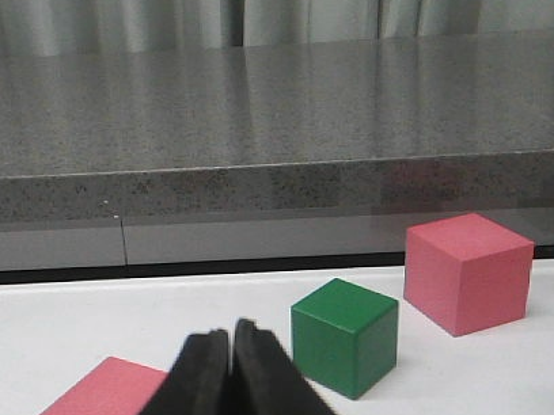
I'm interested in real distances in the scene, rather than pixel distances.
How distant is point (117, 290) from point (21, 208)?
0.102 m

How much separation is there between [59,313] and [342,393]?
23.2 centimetres

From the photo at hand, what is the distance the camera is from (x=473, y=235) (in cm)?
48.1

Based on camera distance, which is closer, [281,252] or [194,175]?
[194,175]

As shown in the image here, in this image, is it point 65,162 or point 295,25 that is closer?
point 65,162

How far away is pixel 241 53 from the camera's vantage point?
40.91 inches

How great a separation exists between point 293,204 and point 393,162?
0.083m

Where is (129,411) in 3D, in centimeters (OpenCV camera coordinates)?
(-6.9, 9.5, 30.6)

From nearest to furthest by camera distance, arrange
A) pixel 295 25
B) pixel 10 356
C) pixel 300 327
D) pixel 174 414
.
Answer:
pixel 174 414 < pixel 300 327 < pixel 10 356 < pixel 295 25

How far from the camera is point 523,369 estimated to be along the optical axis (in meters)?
0.436

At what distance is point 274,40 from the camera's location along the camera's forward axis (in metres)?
1.142

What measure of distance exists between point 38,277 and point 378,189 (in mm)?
297

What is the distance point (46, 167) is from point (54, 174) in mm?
20

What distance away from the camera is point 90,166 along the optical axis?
534 mm

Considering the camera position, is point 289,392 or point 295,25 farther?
point 295,25

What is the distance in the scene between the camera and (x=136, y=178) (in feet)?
1.706

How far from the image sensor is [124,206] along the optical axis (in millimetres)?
530

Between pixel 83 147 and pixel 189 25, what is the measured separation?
0.618 meters

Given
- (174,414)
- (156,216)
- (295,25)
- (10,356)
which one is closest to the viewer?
(174,414)

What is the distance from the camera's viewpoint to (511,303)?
47.9 cm

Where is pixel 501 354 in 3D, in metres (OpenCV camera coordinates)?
(0.147, 0.097, 0.451)

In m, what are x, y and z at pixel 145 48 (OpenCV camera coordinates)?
(-0.221, -0.269, 1.124)

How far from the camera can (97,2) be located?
1.126 metres
